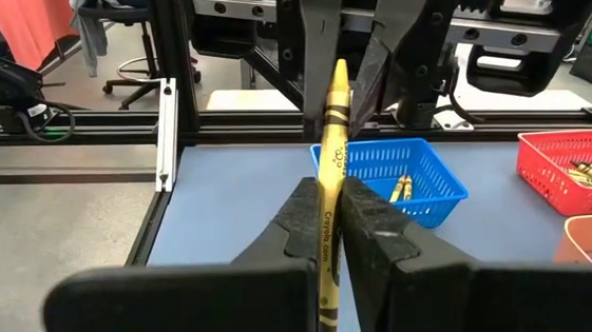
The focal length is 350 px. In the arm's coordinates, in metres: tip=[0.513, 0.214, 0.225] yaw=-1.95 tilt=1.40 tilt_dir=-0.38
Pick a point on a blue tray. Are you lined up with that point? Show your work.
Blue tray: at (403, 180)
Going straight down, the gripper lands at: (330, 199)
Gap right in the picture ≈ 0.128 m
Gap up in the picture ≈ 0.277 m
Picture right, in the arm's axes = (cos(yaw), sin(yaw)) = (cos(-1.95), sin(-1.95)) = (-0.370, -0.929)
Picture up, in the arm's axes = (-sin(yaw), cos(yaw)) = (0.929, -0.370)
Move = gap right × picture right + gap up × picture up = 0.128 × (-0.370, -0.929) + 0.277 × (0.929, -0.370) = (0.210, -0.221) m
New position = tip + move = (0.513, 0.214) + (0.210, -0.221) = (0.723, -0.007) m
Length of the move = √(0.210² + (-0.221)²) = 0.305 m
Lined up (within 0.02 m)? 0.305 ≥ 0.02, so no
